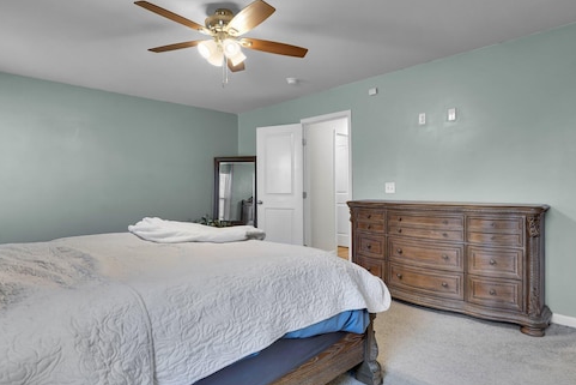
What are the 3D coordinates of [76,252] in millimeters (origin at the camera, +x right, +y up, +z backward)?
(-1187, -335, -1994)

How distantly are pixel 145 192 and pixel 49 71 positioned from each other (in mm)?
1726

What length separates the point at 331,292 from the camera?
67.1 inches

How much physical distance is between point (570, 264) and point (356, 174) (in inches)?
85.3

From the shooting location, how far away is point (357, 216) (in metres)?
3.62

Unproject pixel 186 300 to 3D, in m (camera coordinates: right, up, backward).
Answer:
(-0.37, -0.40, -1.30)

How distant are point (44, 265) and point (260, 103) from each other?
12.5 ft

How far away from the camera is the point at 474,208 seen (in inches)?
107

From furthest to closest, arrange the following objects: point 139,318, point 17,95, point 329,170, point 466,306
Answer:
point 329,170 → point 17,95 → point 466,306 → point 139,318

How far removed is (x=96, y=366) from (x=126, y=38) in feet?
8.57

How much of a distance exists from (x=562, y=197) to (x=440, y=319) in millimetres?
1374

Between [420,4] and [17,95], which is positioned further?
[17,95]

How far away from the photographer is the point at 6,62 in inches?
133

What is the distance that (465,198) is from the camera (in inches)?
125

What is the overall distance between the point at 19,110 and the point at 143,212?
173 centimetres

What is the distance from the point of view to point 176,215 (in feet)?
16.4

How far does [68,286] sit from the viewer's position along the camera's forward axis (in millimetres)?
1384

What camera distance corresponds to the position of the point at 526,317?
253cm

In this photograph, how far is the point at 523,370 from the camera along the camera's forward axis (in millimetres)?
2064

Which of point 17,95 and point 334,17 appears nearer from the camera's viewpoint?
point 334,17

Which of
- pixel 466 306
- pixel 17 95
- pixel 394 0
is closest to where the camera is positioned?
pixel 394 0

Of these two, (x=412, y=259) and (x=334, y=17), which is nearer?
(x=334, y=17)

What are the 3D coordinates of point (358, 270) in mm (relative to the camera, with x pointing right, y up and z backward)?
(388, -423, -1873)
